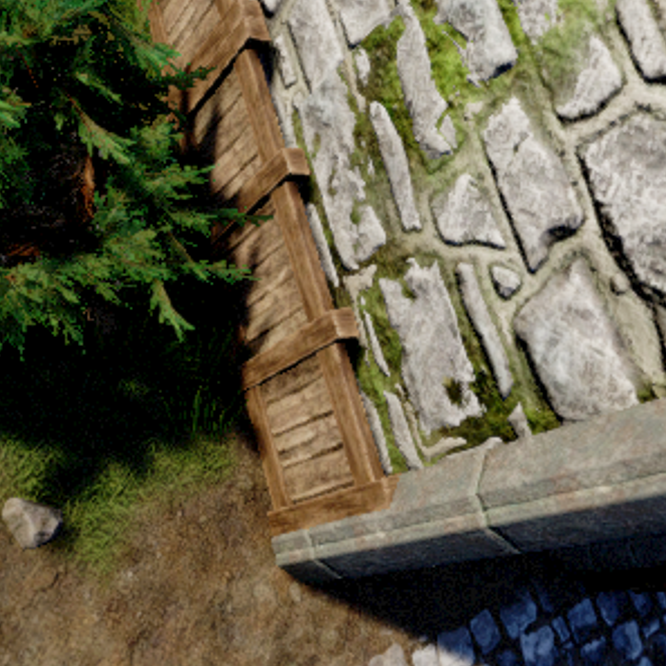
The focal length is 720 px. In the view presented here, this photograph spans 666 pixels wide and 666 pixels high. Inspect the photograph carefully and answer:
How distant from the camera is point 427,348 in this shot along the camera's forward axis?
3.68 metres

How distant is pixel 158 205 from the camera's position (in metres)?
3.96

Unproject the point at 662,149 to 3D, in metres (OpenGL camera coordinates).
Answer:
(1.24, 0.70, -2.65)

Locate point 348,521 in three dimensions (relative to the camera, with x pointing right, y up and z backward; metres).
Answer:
(0.09, -1.00, -3.95)

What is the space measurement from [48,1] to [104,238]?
119cm

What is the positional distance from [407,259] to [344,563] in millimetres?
1747

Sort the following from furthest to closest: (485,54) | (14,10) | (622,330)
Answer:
(14,10)
(485,54)
(622,330)

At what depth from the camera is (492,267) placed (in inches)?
131

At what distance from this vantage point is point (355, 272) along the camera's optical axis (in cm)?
405

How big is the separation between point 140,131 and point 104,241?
0.72 m

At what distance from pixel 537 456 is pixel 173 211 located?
231 cm

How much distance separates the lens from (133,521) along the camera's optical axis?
410 centimetres

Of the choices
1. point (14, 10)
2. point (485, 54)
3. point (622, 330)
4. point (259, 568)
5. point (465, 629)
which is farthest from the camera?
point (465, 629)

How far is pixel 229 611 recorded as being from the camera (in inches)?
168

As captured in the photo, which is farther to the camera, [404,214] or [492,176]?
[404,214]

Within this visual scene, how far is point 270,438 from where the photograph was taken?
4.56 m

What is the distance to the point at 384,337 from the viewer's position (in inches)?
154

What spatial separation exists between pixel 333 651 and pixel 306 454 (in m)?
1.27

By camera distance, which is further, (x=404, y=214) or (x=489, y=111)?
(x=404, y=214)

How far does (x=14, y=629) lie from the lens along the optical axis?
3.60 metres

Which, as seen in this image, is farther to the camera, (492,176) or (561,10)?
(492,176)

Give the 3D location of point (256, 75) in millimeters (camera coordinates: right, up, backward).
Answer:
(-469, 1604, -4347)

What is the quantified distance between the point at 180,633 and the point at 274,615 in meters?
0.61
